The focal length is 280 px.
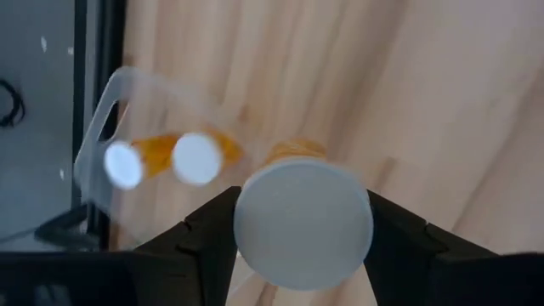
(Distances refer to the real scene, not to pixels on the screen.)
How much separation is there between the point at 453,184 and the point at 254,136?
0.192m

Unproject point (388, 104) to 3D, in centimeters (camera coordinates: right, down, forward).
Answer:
(10.2, -4.5, 24.5)

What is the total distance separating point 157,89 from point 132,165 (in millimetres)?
99

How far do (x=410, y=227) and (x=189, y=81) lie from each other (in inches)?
10.73

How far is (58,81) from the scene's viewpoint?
1.406 metres

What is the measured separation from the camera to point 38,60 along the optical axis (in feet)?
4.613

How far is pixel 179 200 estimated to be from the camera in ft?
1.099

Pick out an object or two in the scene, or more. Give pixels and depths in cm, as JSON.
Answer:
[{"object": "white-capped medicine bottle", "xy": [303, 223], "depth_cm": 8.2}]

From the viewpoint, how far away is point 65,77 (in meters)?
1.389

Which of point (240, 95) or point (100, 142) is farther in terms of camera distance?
point (100, 142)

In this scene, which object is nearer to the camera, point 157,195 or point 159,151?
point 159,151

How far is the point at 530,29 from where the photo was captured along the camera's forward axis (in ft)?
0.673

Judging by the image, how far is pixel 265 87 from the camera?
10.70 inches

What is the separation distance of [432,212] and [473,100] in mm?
106

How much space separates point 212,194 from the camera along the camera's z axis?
12.61 inches

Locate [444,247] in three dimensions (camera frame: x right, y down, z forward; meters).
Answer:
(0.039, 0.021, 0.062)

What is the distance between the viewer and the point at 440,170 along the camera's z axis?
247mm

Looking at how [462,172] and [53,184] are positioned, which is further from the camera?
[53,184]
